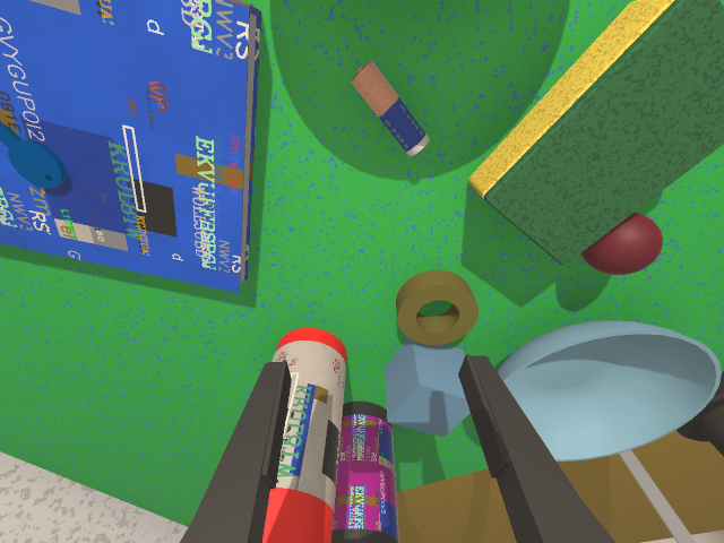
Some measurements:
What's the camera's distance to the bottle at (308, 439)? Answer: 18.4 cm
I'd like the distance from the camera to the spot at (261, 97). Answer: 16.7 cm
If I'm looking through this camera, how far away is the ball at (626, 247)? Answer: 17.1 cm
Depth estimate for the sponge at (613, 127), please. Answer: 13.7 cm
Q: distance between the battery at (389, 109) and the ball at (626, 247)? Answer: 15.4 cm
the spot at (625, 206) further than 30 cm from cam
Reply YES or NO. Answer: NO
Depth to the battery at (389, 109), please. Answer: 15.6 cm
